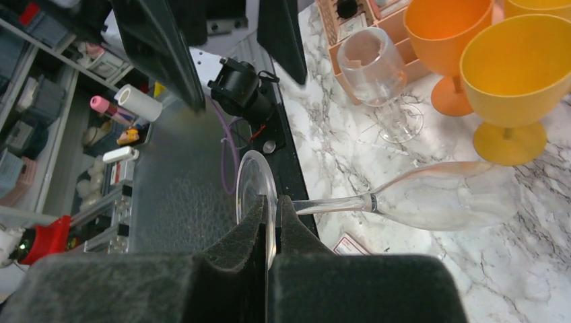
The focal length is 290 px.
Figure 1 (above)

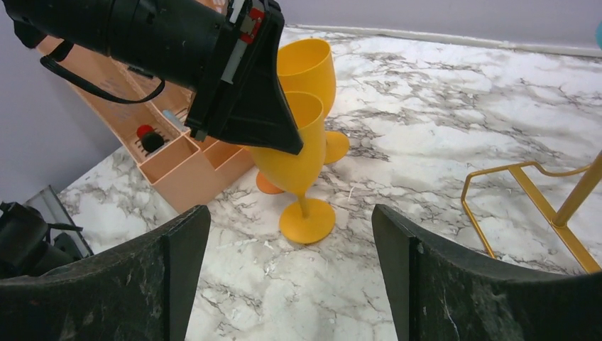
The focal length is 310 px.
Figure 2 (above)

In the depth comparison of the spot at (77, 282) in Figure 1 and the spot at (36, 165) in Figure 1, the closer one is the spot at (77, 282) in Figure 1.
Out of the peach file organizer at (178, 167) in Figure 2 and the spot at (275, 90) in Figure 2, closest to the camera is the spot at (275, 90) in Figure 2.
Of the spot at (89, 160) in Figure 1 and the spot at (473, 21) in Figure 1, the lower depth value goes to the spot at (473, 21) in Figure 1.
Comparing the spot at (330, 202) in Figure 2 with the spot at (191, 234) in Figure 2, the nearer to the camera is the spot at (191, 234) in Figure 2.
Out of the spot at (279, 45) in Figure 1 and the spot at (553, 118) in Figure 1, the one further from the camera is the spot at (553, 118) in Figure 1.
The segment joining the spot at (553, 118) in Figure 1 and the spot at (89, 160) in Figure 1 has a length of 292 cm.
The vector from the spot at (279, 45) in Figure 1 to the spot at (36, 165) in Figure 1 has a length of 230 cm.
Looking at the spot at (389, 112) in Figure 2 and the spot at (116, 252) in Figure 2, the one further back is the spot at (389, 112) in Figure 2.
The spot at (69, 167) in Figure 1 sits 229 cm from the camera.
